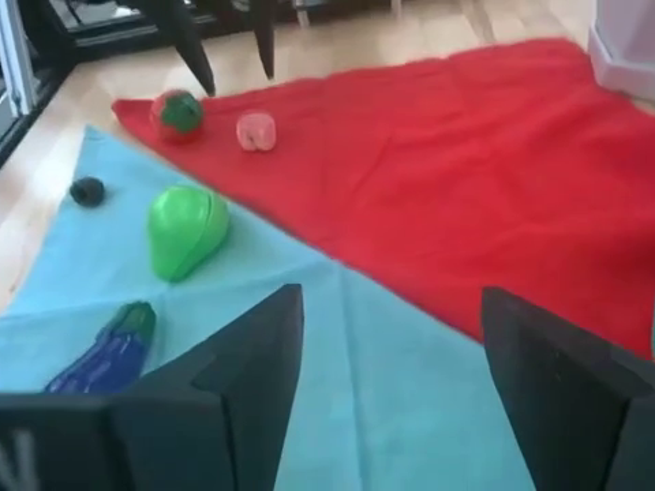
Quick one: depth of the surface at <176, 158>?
~37.9cm

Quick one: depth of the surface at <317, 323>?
~24.9cm

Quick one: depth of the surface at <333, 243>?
~28.4cm

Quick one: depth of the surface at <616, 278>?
~22.9cm

